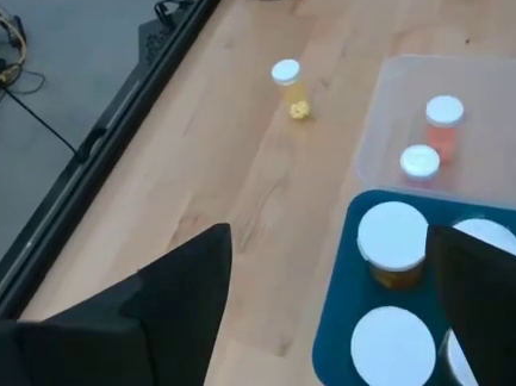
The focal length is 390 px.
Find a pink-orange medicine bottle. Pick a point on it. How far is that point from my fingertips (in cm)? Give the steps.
Where the fingertips would meet: pixel (332, 242), depth ≈ 11.0 cm
Pink-orange medicine bottle: pixel (445, 110), depth ≈ 28.5 cm
Ahead = object depth - fingertip depth = 28.5 - 11.0 = 17.5 cm
Right of the fingertips ≈ 10.0 cm
Down from the fingertips ≈ -6.7 cm
Distance = sqrt(ahead^2 + right^2 + down^2) = sqrt(17.5^2 + 10.0^2 + (-6.7)^2) = 21.2 cm
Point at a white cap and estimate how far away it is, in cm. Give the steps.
Pixel: (392, 338)
Edges: (350, 346), (434, 346)
Span in pixels = 434 - 350 = 84 px
Physical span ≈ 4.4 cm
Depth = focal length * physical span / span in pixels = 390 * 4.4 / 84 = 20.4 cm
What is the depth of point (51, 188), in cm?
165.1
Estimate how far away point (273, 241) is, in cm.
33.3
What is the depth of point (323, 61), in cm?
43.4
